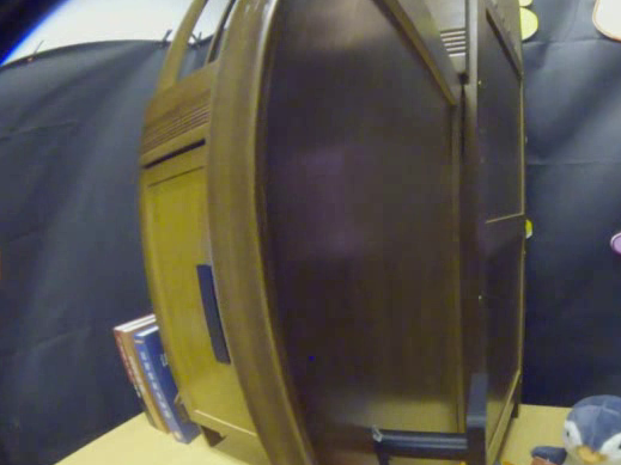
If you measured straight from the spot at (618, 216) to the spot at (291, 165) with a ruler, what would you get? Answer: roughly 0.84 m
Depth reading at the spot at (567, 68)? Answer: roughly 0.69 m
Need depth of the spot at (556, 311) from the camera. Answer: roughly 0.71 m
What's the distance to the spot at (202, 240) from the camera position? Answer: roughly 0.54 m
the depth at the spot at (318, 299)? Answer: roughly 0.12 m
